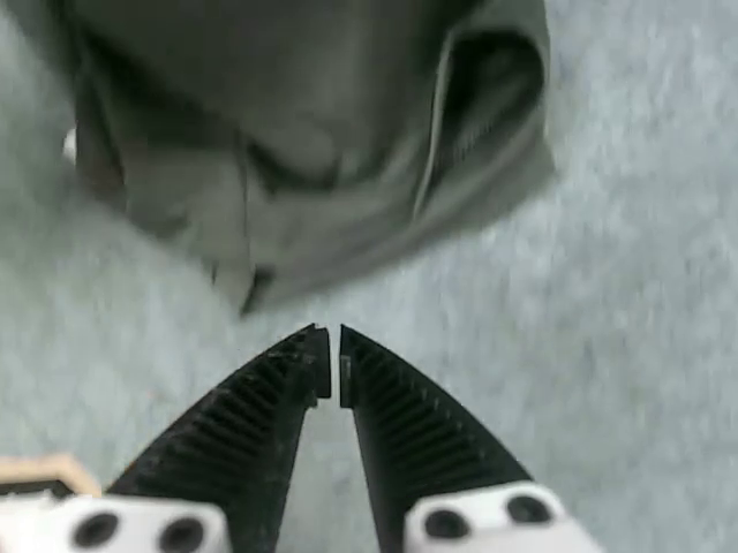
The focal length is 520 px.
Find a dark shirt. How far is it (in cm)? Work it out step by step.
Position in the image: (311, 138)
Opposite edges: (67, 157), (550, 157)
Apparent size = 550 - 67 = 483 px
Actual size ≈ 18.6 cm
Distance = focal length × actual size / apparent size = 520 × 18.6 / 483 = 20.0 cm
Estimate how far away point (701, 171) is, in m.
0.220
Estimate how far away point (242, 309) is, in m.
0.221
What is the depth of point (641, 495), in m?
0.276
